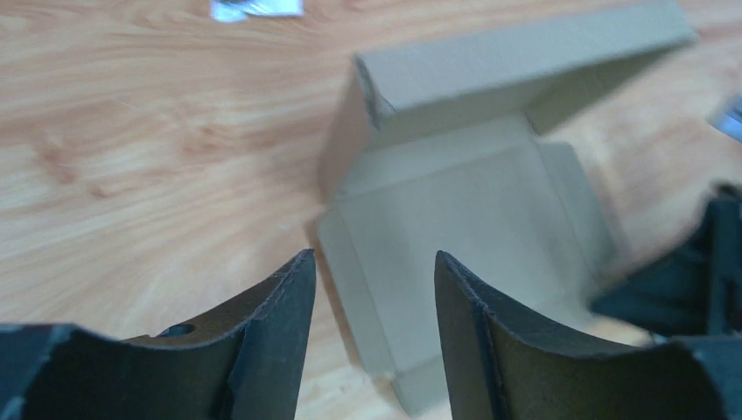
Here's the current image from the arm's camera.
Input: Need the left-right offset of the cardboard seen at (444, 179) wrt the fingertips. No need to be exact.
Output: Right by 2 inches
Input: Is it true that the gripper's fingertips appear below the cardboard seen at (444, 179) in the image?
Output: Yes
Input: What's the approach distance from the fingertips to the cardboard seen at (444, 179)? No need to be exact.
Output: 5 inches
